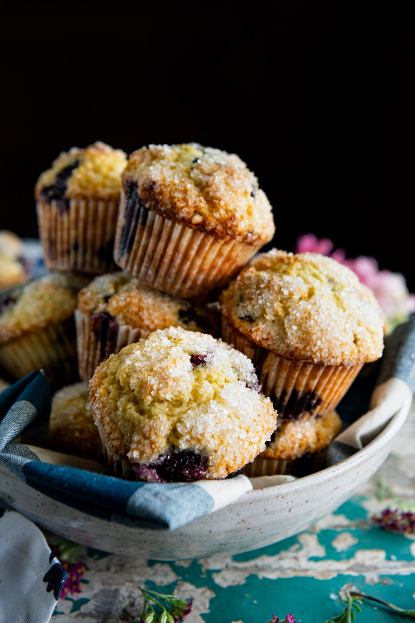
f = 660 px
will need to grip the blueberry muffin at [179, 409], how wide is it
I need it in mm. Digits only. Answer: 70
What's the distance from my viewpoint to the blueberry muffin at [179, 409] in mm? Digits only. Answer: 248
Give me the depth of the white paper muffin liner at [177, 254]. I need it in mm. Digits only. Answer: 313
